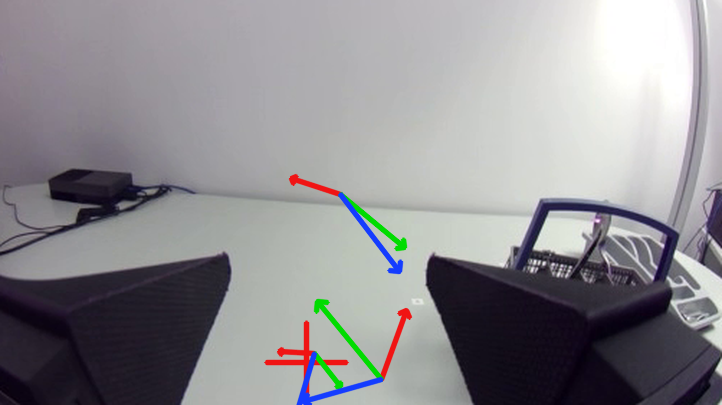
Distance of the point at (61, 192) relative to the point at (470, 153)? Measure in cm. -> Measured point to point, the point at (470, 153) and the point at (61, 192) are 108.2 centimetres apart.
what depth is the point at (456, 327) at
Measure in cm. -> Seen from the camera, the point at (456, 327) lies at a depth of 9.4 centimetres.
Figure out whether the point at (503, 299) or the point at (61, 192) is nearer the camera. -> Of the point at (61, 192) and the point at (503, 299), nearest the camera position is the point at (503, 299).
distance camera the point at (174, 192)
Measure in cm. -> The depth of the point at (174, 192) is 76.1 centimetres.
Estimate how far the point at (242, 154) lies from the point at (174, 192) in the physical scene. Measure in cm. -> Going straight from the point at (174, 192) to the point at (242, 154) covers 22.1 centimetres.
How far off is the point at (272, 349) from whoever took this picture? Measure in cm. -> Measured from the camera, the point at (272, 349) is 34.7 centimetres away.
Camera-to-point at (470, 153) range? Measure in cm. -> The point at (470, 153) lies at roughly 80.0 centimetres from the camera.
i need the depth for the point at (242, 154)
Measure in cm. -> The z-distance from the camera to the point at (242, 154) is 75.4 centimetres.
